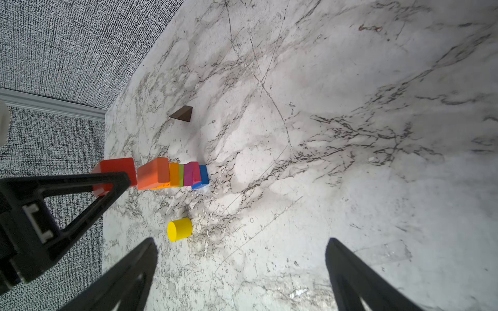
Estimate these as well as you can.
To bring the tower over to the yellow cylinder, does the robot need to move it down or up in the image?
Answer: down
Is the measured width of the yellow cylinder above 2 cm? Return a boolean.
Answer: true
